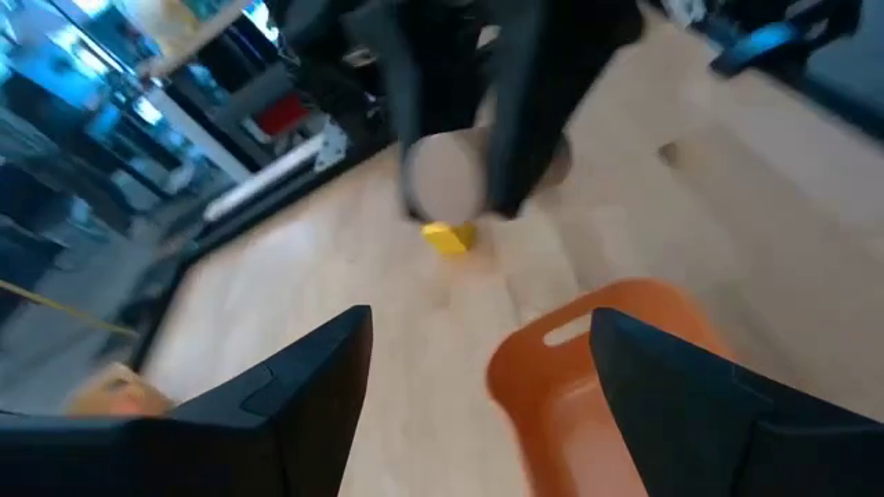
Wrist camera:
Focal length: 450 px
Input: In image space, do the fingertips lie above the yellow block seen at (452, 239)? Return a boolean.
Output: false
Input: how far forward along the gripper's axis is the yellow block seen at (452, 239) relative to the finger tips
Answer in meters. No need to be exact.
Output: 0.27m
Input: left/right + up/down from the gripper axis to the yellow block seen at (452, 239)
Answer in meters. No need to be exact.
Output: left by 0.01m; down by 0.06m
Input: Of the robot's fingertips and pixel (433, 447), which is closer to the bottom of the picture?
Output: pixel (433, 447)
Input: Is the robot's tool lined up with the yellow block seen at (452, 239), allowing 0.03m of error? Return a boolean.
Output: false
